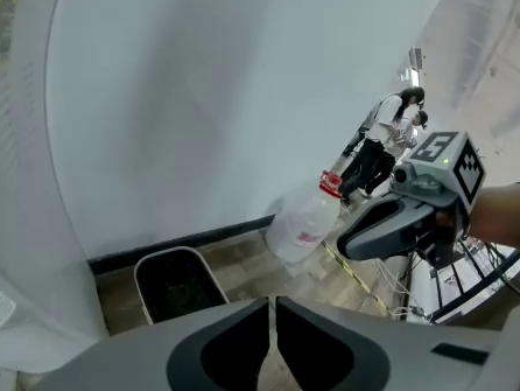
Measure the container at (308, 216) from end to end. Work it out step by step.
Physical span ≈ 51.5 cm
Edge pixels: (274, 254), (340, 180)
Span in pixels = √((340 - 274)² + (254 - 180)²) = 99 px
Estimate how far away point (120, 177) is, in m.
0.35
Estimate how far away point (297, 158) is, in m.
0.77
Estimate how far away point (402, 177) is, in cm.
18.7
